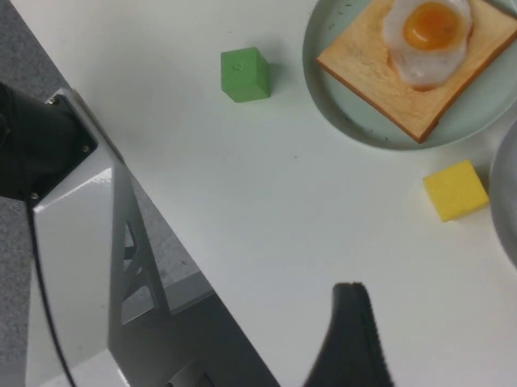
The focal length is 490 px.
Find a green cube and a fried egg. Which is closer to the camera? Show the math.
Green cube: at (245, 87), depth ≈ 43.1 cm
Fried egg: at (427, 24), depth ≈ 38.5 cm
Depths: 38.5 < 43.1
Closer: fried egg
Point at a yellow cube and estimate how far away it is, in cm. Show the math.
Position in the image: (454, 187)
Opposite edges: (432, 202), (480, 180)
Size in pixels = √((480 - 432)² + (202 - 180)²) = 53 px
Actual size ≈ 3.6 cm
Depth = focal length · actual size / size in pixels = 490 · 3.6 / 53 = 33.3 cm
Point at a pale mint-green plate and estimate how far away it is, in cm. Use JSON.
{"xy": [490, 95], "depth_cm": 38.8}
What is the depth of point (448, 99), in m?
0.384
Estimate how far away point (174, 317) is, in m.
0.665
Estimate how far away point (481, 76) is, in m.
0.394
